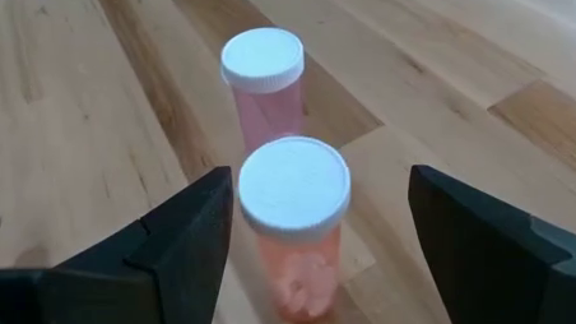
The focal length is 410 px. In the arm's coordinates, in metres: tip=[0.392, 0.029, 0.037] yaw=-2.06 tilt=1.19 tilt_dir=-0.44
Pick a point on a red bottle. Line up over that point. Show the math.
Red bottle: pixel (293, 225)
Where the gripper would land: (328, 180)
Gap right in the picture ≈ -0.008 m
Gap up in the picture ≈ -0.020 m
Picture right, in the arm's axes = (cos(yaw), sin(yaw)) = (cos(-2.06), sin(-2.06)) = (-0.470, -0.883)
Picture up, in the arm's axes = (-sin(yaw), cos(yaw)) = (0.883, -0.470)
Move = gap right * picture right + gap up * picture up = -0.008 * (-0.470, -0.883) + (-0.020) * (0.883, -0.470) = (-0.014, 0.016) m
New position = tip + move = (0.392, 0.029) + (-0.014, 0.016) = (0.378, 0.045) m
Length of the move = sqrt((-0.014)^2 + 0.016^2) = 0.021 m
Lined up already (within 0.02 m)? 0.021 >= 0.02, so no
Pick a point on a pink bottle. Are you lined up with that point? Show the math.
Pink bottle: pixel (264, 87)
Where the gripper would land: (328, 180)
Gap right in the picture ≈ -0.017 m
Gap up in the picture ≈ 0.030 m
Picture right, in the arm's axes = (cos(yaw), sin(yaw)) = (cos(-2.06), sin(-2.06)) = (-0.470, -0.883)
Picture up, in the arm's axes = (-sin(yaw), cos(yaw)) = (0.883, -0.470)
Move = gap right * picture right + gap up * picture up = -0.017 * (-0.470, -0.883) + 0.030 * (0.883, -0.470) = (0.034, 0.001) m
New position = tip + move = (0.392, 0.029) + (0.034, 0.001) = (0.426, 0.030) m
Length of the move = sqrt(0.034^2 + 0.001^2) = 0.034 m
Lined up (within 0.02 m)? 0.034 >= 0.02, so no
